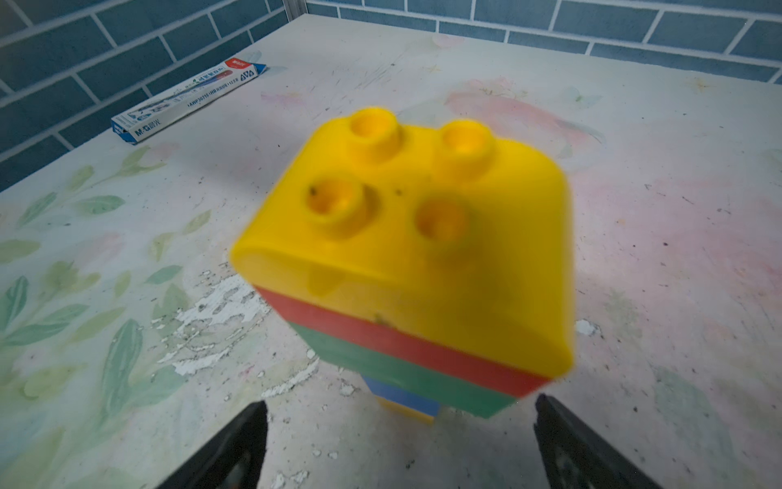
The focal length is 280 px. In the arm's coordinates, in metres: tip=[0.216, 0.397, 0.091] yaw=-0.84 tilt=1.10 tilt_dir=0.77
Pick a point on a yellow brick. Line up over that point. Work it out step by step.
Yellow brick: pixel (356, 236)
Going straight down, the gripper lands at: (405, 435)
Error right in the picture ≈ -0.002 m
Error up in the picture ≈ 0.013 m
Picture right, in the arm's axes = (cos(yaw), sin(yaw)) = (cos(-0.84), sin(-0.84)) = (0.667, -0.745)
Picture up, in the arm's axes = (-sin(yaw), cos(yaw)) = (0.745, 0.667)
Move = error right × picture right + error up × picture up = -0.002 × (0.667, -0.745) + 0.013 × (0.745, 0.667) = (0.008, 0.010) m
Target = tip + move = (0.216, 0.397) + (0.008, 0.010) = (0.224, 0.407) m
Length of the move = √(0.008² + 0.010²) = 0.013 m
Lined up to begin with (within 0.02 m)? 0.013 < 0.02, so yes
